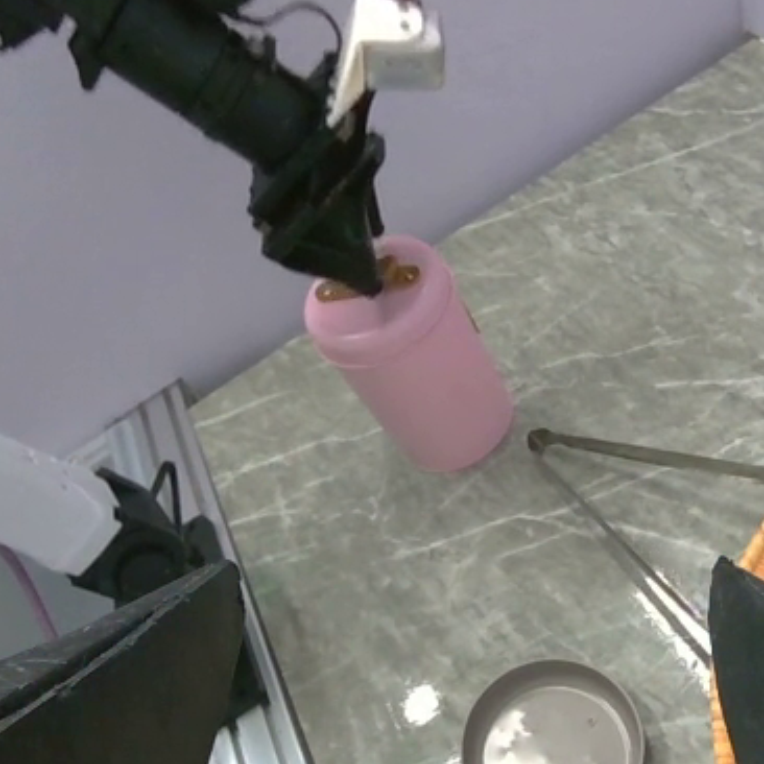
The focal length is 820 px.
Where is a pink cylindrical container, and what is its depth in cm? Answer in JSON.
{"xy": [408, 347], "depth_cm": 56.1}
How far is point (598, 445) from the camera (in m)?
0.63
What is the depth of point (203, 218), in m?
0.76
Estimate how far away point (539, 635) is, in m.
0.57
